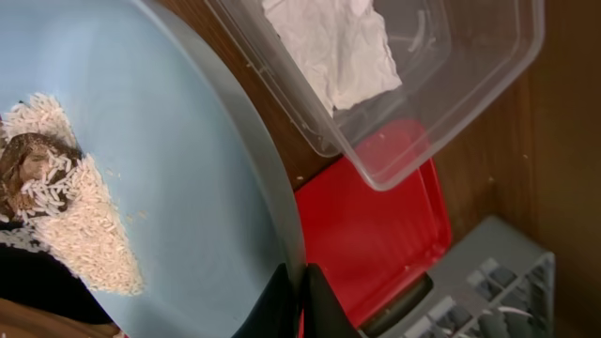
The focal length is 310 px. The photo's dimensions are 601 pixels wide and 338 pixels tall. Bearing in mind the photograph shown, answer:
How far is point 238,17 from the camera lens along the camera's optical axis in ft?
0.762

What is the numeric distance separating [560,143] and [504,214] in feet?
0.550

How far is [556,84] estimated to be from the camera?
1.287 feet

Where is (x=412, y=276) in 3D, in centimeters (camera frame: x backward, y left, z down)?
(-50.1, -18.4, 17.7)

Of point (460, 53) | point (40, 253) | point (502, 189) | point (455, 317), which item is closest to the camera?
point (40, 253)

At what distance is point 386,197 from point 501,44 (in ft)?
0.701

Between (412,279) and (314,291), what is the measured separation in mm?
490

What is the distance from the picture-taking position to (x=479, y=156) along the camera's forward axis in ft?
1.487

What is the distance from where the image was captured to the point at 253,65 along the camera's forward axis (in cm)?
25.7

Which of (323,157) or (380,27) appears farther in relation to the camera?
(323,157)

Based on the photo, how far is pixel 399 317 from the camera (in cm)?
51.4

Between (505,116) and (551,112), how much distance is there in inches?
2.33

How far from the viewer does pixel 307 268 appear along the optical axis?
0.085 meters

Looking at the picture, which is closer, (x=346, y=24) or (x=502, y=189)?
(x=346, y=24)

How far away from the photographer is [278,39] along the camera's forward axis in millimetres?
223

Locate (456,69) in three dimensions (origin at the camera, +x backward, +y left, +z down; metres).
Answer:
(-0.290, -0.149, -0.097)

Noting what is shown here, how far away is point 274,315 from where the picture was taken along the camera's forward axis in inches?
2.42
